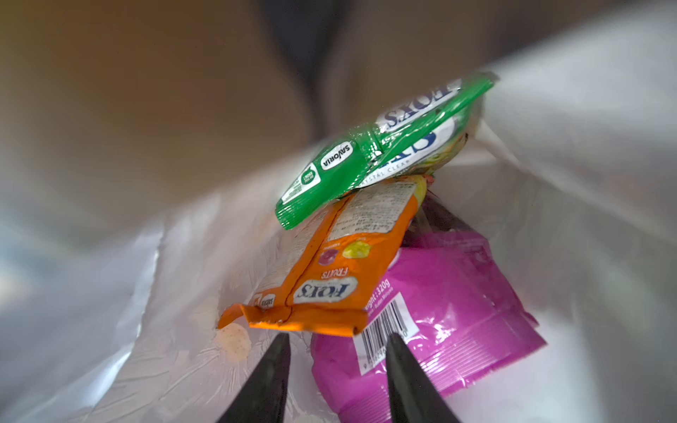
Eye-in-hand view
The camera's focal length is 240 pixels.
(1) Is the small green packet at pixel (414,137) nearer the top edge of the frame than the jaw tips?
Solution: yes
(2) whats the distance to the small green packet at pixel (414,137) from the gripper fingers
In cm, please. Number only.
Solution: 11.7
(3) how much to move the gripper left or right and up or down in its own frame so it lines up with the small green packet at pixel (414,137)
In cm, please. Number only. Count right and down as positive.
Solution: 4.7, -5.9
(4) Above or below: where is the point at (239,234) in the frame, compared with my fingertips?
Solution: above
